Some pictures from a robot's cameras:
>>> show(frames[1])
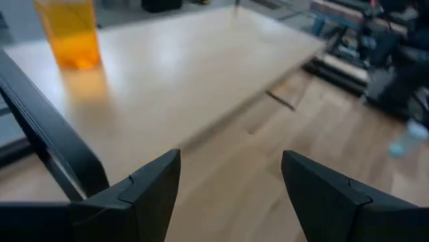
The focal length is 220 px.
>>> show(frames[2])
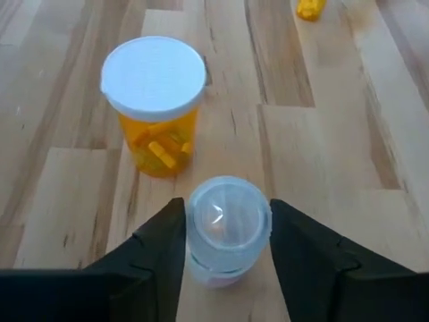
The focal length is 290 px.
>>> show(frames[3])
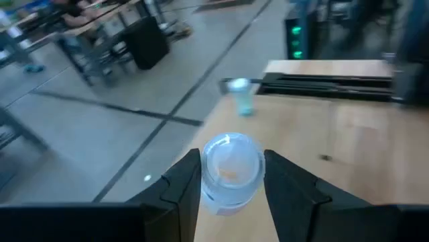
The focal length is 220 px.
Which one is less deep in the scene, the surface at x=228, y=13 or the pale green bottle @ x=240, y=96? the pale green bottle @ x=240, y=96
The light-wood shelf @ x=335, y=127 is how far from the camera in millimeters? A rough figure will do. 482 mm
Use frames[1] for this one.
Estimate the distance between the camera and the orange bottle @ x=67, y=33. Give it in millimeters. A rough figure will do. 184 mm
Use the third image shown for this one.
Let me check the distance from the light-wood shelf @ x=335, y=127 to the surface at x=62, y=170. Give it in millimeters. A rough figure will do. 2444 mm
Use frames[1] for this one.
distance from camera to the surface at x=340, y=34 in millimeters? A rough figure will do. 2318 mm
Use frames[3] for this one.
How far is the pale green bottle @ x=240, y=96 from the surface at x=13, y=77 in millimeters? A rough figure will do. 6046 mm
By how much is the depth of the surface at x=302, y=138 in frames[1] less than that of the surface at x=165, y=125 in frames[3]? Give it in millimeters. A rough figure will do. 1756 mm
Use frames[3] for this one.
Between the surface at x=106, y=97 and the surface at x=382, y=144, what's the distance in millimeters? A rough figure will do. 3227 mm
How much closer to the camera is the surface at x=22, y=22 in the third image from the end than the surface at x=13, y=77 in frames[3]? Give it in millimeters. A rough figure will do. 2248 mm
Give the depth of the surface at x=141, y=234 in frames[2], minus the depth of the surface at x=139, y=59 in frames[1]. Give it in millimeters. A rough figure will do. -158 mm
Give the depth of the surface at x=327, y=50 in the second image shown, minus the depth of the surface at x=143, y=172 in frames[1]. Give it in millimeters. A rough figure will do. 168 mm
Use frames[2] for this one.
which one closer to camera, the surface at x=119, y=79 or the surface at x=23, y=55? the surface at x=119, y=79
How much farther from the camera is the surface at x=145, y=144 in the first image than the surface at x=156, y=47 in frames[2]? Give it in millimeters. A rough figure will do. 20 mm
